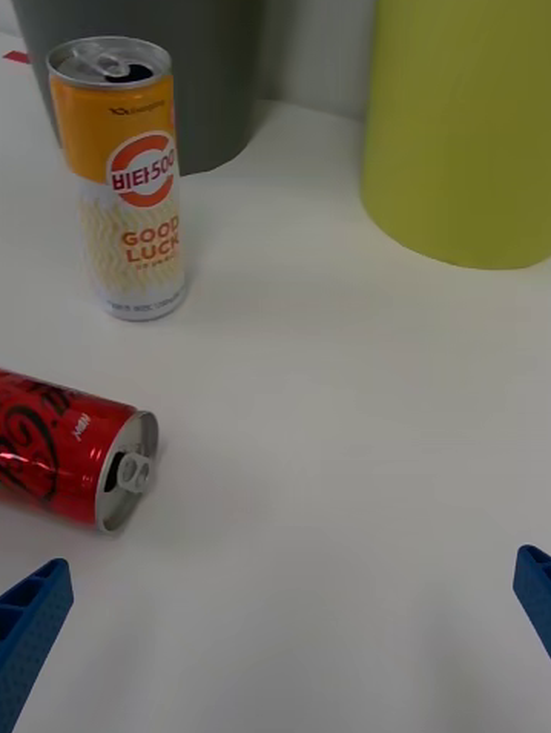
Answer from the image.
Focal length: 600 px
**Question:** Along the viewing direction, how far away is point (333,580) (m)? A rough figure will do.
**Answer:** Close to 0.25 m.

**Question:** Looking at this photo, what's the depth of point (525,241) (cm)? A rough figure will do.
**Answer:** Close to 39 cm.

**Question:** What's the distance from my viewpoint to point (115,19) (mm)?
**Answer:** Roughly 379 mm from the viewpoint.

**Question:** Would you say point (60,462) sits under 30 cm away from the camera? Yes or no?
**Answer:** yes

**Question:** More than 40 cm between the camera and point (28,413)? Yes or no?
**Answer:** no

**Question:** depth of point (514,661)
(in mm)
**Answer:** I'd say 232 mm.

